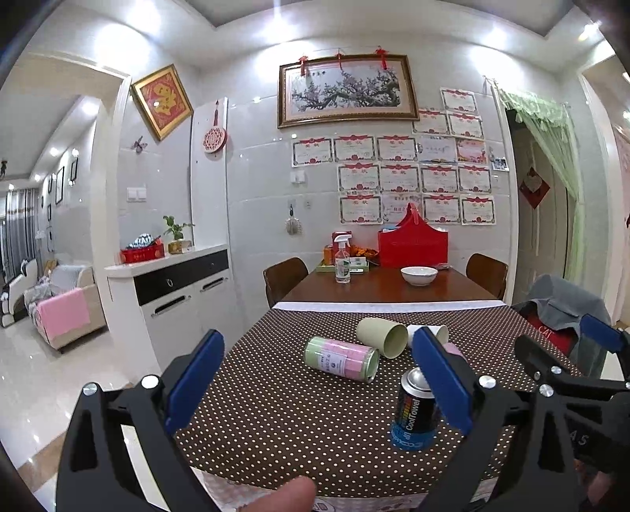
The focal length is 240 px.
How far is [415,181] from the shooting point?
1437mm

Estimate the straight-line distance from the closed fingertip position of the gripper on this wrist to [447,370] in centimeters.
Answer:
7.4

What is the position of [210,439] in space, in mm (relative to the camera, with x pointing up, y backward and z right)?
(-267, -269, -163)

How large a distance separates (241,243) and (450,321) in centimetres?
153.9

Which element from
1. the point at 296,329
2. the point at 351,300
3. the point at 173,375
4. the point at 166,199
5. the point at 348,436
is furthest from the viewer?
the point at 166,199

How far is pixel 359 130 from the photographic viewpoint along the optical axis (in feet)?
4.738

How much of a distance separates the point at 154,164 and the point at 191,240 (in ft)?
2.347

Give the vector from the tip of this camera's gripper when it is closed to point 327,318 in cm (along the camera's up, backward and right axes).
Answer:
(-13.3, -59.6, 3.3)

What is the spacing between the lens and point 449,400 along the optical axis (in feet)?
0.231

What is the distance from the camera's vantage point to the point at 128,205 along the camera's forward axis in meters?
1.138

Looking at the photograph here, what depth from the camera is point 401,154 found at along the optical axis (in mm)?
1419

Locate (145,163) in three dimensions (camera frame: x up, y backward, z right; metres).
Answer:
(0.681, -1.228, -1.164)

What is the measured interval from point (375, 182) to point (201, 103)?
1.662m

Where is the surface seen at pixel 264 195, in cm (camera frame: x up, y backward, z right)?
(49.1, -166.4, -37.8)

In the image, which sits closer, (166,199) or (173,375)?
(173,375)

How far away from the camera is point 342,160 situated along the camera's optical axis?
1.510m

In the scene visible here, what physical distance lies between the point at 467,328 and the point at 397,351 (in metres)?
0.248

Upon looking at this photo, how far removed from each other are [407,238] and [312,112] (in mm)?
1083

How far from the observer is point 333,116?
4.734 ft

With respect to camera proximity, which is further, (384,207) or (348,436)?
(384,207)

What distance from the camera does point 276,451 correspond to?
26.1 centimetres

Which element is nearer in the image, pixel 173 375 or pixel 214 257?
pixel 173 375

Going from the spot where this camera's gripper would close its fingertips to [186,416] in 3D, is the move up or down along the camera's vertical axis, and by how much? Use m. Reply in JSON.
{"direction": "down", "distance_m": 0.022}

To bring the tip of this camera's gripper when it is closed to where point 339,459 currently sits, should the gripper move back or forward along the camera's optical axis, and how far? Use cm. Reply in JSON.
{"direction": "forward", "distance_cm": 11.4}

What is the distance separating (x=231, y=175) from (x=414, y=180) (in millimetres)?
1321

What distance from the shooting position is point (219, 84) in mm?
1546

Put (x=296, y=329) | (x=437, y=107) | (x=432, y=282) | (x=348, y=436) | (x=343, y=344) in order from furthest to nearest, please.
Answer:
(x=437, y=107) > (x=432, y=282) > (x=296, y=329) > (x=343, y=344) > (x=348, y=436)
